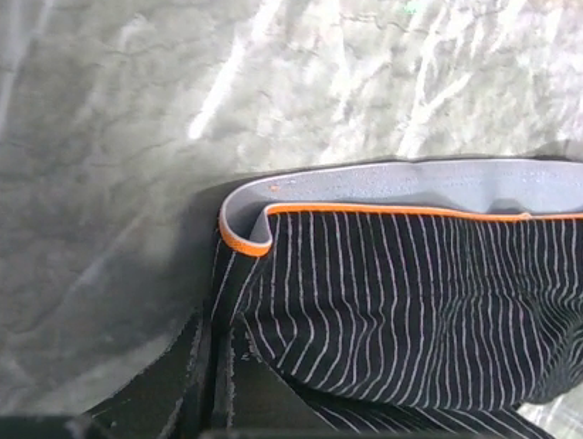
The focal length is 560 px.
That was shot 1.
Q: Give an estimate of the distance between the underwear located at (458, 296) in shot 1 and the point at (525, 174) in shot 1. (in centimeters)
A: 6.0 centimeters.
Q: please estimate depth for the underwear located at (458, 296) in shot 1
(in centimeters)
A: 22.0 centimeters.
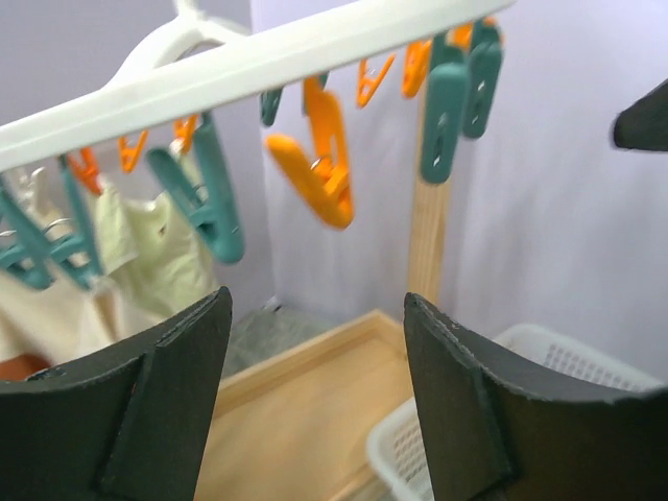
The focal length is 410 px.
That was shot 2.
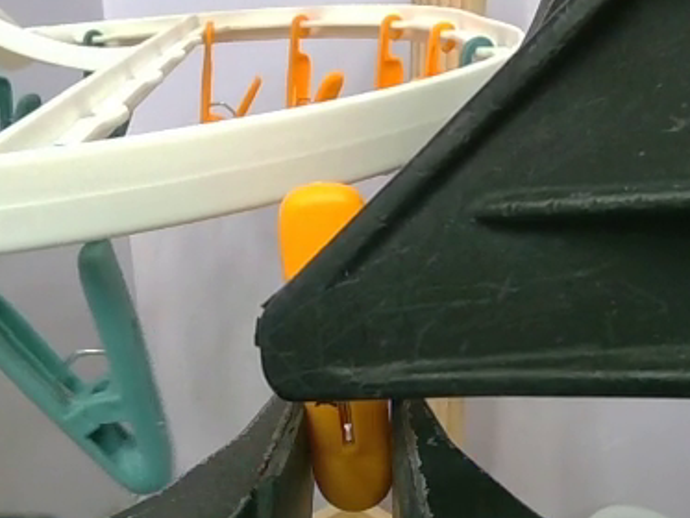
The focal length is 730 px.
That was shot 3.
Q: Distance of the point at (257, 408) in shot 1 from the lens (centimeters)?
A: 8.1 centimeters.
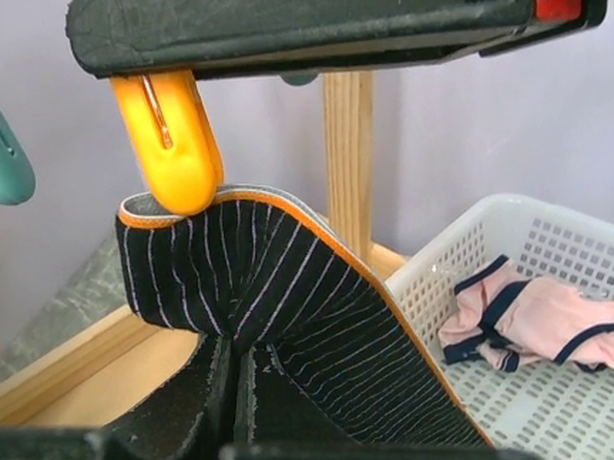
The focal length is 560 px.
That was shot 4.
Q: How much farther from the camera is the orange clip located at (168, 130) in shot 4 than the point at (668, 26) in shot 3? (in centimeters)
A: 2.2 centimeters.
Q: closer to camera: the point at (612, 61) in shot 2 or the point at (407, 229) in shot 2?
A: The point at (612, 61) in shot 2.
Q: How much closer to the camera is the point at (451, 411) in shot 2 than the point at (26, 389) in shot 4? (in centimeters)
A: 41.1 centimeters.
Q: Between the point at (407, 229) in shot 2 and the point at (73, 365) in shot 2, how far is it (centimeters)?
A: 62.2 centimeters.
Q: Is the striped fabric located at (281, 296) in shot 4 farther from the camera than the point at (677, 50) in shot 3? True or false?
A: True.
